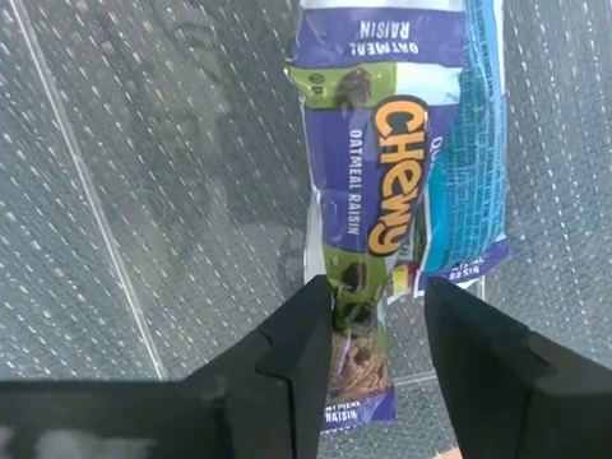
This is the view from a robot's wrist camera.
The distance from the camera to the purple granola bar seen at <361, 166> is 3.4 in.
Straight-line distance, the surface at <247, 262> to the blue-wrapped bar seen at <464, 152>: 2.9 in.
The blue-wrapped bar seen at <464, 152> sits 3.9 in from the camera.
